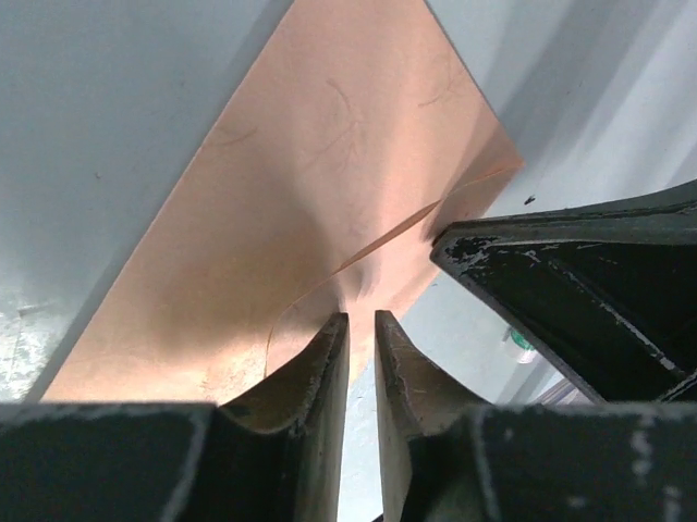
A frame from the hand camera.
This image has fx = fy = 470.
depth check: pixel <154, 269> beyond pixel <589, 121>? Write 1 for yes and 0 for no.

0

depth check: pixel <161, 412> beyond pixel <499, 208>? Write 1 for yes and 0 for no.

0

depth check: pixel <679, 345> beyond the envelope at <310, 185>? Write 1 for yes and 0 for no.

1

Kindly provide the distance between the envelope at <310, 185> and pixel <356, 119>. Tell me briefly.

The actual distance between the envelope at <310, 185> and pixel <356, 119> is close to 1.8 cm.

